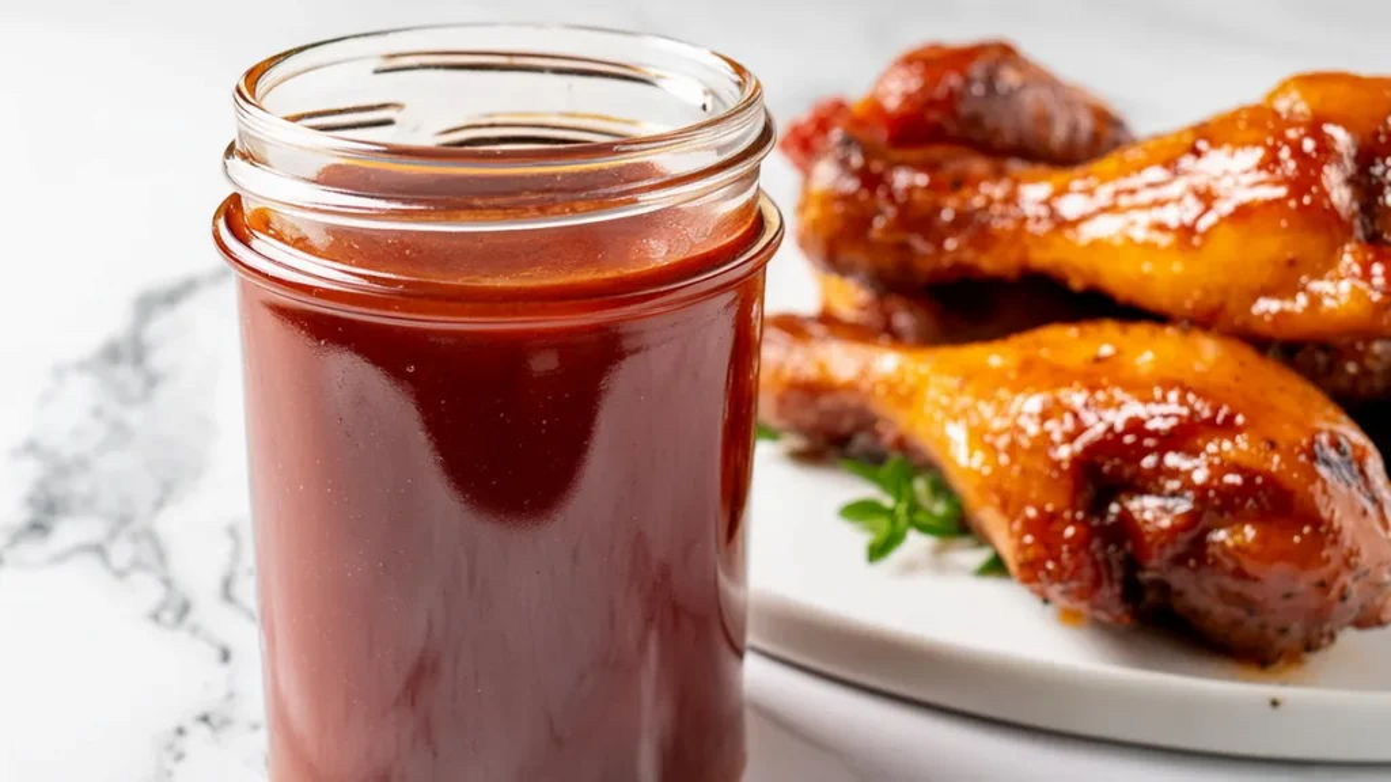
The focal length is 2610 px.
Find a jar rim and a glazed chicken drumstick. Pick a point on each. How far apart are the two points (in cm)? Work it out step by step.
Jar rim: at (484, 156), depth ≈ 30.4 cm
Glazed chicken drumstick: at (969, 110), depth ≈ 49.9 cm
Offset across the image ≈ 8.1 cm
Depth offset = 49.9 − 30.4 = 19.5 cm
Straight-line distance = √(offset across the image² + depth offset²) = √(8.1² + 19.5²) = 21.1 cm
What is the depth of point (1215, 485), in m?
0.380
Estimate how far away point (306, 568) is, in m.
0.337
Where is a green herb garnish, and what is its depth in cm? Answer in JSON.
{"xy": [908, 508], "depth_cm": 43.7}
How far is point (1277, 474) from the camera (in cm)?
37.8
